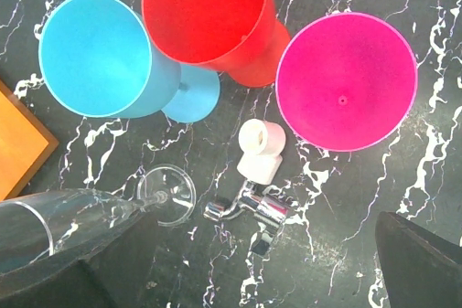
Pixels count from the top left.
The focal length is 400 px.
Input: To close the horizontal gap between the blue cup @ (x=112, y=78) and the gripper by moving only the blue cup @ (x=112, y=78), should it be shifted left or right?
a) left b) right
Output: b
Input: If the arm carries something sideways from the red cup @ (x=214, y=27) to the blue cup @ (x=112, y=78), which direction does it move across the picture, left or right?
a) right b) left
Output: b
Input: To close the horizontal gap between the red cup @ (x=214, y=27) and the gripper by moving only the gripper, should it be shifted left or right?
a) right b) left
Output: b
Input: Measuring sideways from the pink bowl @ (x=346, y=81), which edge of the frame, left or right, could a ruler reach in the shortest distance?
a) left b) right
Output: b
